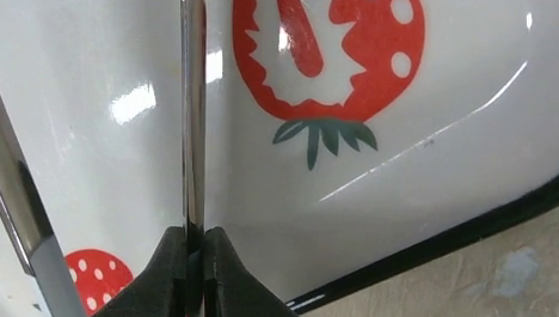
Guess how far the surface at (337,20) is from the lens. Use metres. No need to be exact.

~0.13 metres.

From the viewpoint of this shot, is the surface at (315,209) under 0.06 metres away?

No.

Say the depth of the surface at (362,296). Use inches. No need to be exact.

~6 inches.

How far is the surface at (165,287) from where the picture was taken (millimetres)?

~94 millimetres.

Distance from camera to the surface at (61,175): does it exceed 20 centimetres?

No.

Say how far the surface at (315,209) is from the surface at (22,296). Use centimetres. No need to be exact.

~14 centimetres.

